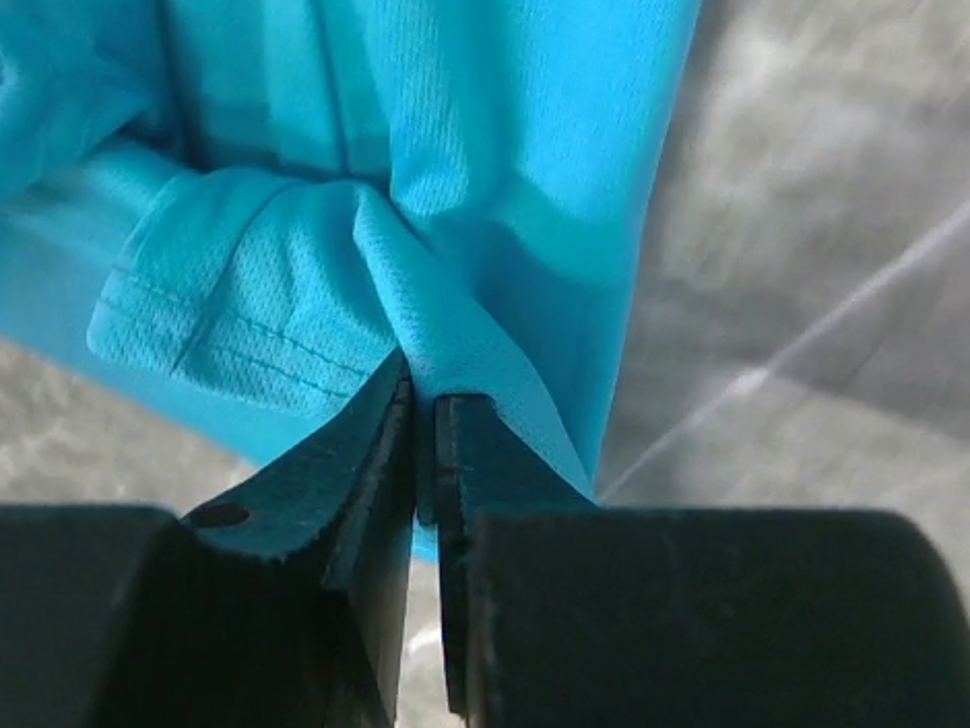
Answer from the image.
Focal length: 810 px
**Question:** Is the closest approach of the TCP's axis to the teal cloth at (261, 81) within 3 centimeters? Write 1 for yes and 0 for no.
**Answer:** 0

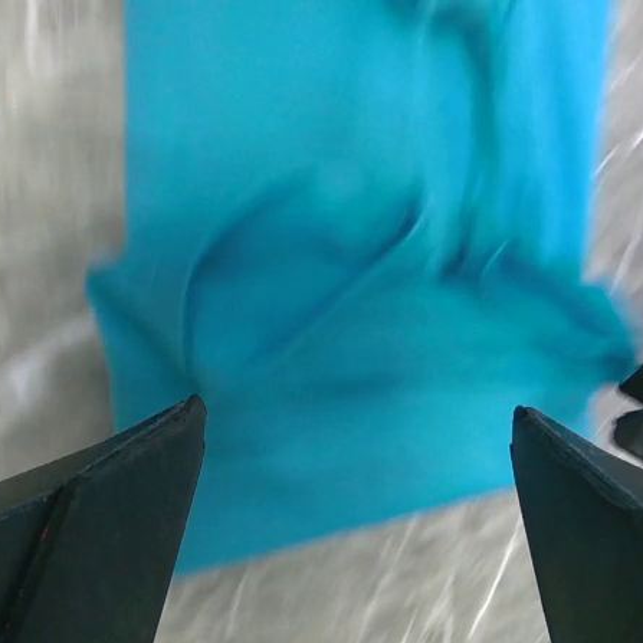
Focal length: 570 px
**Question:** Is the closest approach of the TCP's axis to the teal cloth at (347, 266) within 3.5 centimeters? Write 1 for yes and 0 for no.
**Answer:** 1

